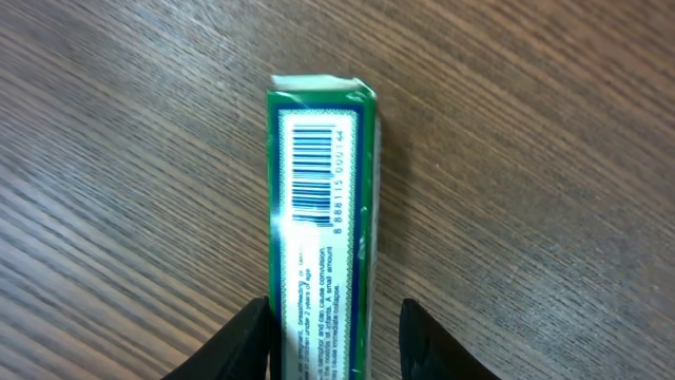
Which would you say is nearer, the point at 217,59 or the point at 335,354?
the point at 335,354

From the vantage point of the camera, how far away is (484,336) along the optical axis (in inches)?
4.56

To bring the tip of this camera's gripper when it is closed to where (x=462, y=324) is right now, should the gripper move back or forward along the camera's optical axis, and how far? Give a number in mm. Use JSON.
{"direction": "forward", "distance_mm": 21}

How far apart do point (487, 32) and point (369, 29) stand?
1.44 inches

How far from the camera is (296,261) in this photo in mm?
82

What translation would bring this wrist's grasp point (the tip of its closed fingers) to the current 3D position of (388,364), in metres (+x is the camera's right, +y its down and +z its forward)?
(0.019, 0.026, 0.024)

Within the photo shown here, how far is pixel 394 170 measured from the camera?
111 mm

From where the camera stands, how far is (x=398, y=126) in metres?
0.11

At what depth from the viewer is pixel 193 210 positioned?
0.12 m

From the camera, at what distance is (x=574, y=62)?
0.10 m

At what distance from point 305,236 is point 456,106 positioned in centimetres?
6.5

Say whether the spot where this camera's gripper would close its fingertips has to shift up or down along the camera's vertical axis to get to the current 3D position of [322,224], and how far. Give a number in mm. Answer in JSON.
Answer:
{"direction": "up", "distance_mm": 27}

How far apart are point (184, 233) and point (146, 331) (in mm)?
40

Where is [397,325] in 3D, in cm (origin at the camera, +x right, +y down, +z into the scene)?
(2.2, 4.7, 11.7)

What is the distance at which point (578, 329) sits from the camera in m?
0.11

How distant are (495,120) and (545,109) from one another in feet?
0.05

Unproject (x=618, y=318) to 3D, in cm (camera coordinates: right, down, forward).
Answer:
(9.5, 4.3, 11.3)

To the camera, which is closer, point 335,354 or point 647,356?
point 335,354

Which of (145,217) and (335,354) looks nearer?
(335,354)

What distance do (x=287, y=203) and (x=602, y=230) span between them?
0.339ft

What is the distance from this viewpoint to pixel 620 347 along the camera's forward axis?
0.11 metres

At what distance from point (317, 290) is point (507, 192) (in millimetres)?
70

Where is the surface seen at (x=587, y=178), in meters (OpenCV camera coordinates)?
(0.081, -0.003, 0.109)

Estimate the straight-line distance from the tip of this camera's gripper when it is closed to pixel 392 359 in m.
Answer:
0.04

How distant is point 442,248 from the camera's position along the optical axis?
0.11 meters
